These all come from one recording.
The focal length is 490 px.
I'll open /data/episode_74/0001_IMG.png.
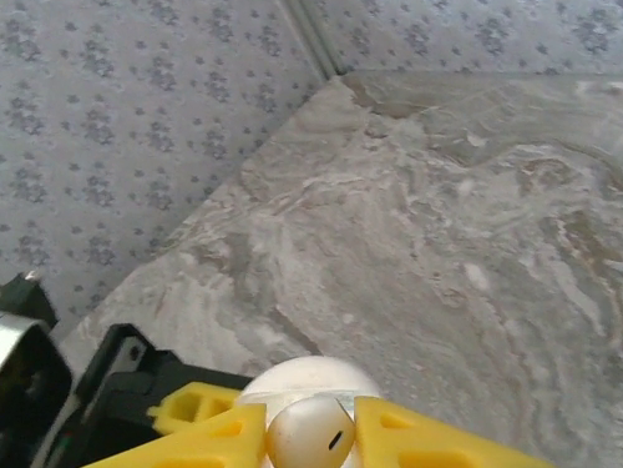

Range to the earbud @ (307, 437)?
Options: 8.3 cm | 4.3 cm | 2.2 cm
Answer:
8.3 cm
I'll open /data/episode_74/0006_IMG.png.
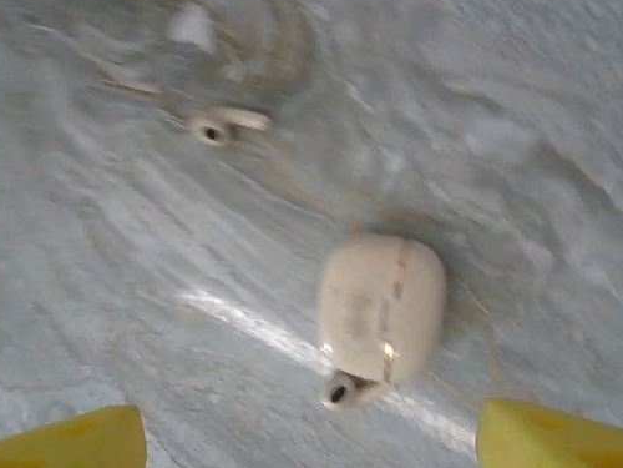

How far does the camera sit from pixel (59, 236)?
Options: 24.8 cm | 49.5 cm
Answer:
24.8 cm
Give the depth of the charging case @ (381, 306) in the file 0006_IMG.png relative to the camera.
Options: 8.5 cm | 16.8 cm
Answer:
16.8 cm
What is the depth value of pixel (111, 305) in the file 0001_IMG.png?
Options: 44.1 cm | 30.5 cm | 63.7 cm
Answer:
63.7 cm
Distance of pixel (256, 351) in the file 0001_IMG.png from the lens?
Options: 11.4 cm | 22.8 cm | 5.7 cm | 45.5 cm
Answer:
45.5 cm
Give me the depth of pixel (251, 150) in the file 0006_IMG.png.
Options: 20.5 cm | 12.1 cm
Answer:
20.5 cm
